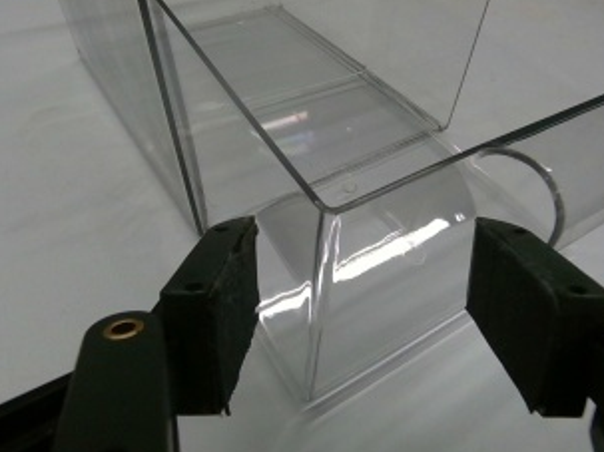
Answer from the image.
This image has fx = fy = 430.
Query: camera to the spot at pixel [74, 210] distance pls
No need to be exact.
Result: The depth is 21 centimetres.
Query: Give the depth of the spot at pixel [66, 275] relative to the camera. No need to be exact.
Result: About 18 centimetres.
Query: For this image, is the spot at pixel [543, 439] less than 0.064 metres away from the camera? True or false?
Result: false
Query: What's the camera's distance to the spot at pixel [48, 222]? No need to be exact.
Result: Looks like 20 centimetres.
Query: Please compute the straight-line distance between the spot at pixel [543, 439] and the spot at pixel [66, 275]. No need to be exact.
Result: They're about 19 centimetres apart.
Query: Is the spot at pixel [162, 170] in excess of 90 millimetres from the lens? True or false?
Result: true
